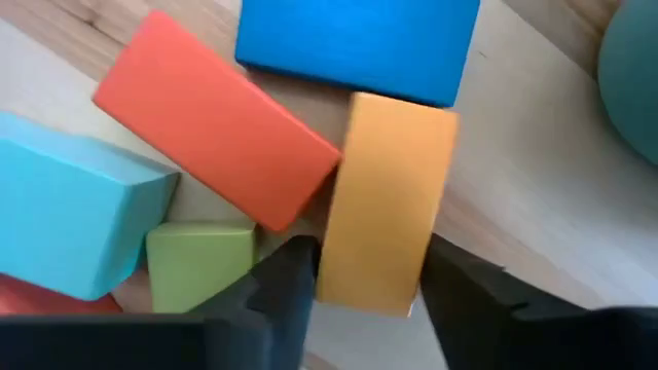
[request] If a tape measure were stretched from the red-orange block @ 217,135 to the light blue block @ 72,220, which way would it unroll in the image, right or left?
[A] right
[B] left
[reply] [B] left
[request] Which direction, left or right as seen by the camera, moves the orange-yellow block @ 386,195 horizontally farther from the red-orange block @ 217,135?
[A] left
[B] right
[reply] [B] right
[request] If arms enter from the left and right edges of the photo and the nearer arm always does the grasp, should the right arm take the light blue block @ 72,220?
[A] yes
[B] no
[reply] [B] no
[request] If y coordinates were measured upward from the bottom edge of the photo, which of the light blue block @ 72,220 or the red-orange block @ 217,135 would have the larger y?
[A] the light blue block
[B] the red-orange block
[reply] [B] the red-orange block
